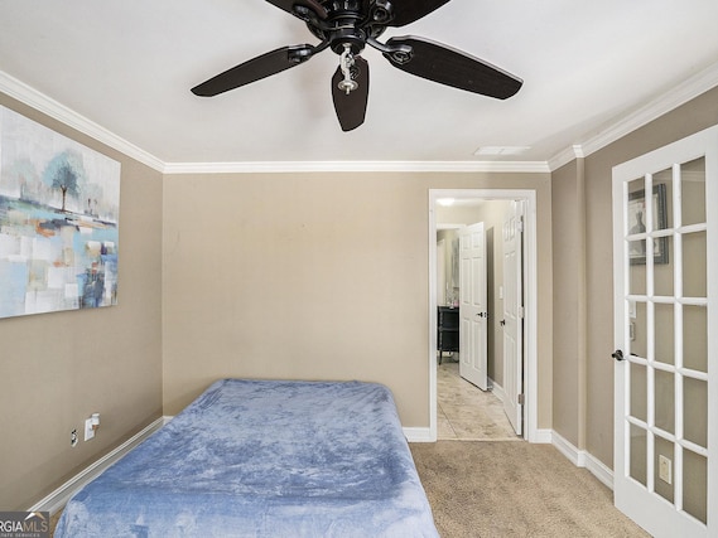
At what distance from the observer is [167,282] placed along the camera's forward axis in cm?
341

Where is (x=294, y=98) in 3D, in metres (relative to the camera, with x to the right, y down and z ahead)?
(-0.36, -0.96, 2.12)

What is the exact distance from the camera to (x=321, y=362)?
3.31 m

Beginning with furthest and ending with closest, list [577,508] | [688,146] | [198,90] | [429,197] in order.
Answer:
[429,197]
[577,508]
[688,146]
[198,90]

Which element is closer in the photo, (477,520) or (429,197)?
(477,520)

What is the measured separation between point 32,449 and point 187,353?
1315mm

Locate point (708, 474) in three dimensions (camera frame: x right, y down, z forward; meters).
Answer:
(1.67, 0.98, 1.71)

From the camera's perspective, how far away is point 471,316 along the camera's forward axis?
495 centimetres

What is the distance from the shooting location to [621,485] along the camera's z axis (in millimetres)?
2214

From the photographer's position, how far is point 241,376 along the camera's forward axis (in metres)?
3.36

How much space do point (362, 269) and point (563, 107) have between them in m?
1.91

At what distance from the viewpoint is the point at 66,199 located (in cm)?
229

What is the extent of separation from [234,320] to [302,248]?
0.89 metres

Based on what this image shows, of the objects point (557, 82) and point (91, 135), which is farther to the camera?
point (91, 135)

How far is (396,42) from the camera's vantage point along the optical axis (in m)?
1.10

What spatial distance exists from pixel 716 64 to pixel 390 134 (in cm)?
173

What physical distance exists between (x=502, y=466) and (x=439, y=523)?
885mm

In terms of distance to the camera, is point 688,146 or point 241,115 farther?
point 241,115

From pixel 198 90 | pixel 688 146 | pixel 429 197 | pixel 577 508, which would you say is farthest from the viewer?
pixel 429 197

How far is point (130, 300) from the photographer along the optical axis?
9.75 feet

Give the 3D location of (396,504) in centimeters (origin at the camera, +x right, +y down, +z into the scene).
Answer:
(15, 93, 145)

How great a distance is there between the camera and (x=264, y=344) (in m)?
3.35

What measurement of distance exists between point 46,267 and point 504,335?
12.6 feet
